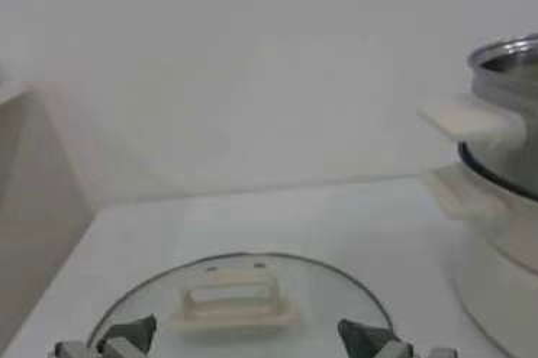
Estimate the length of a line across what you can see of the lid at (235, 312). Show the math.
Physical span: about 28.3 cm
Endpoints: (109, 310), (388, 315)
Span in the image = sqrt((388 - 109)^2 + (315 - 310)^2) = 279 px
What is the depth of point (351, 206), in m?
0.643
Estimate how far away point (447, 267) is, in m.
0.499
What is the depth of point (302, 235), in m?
0.595
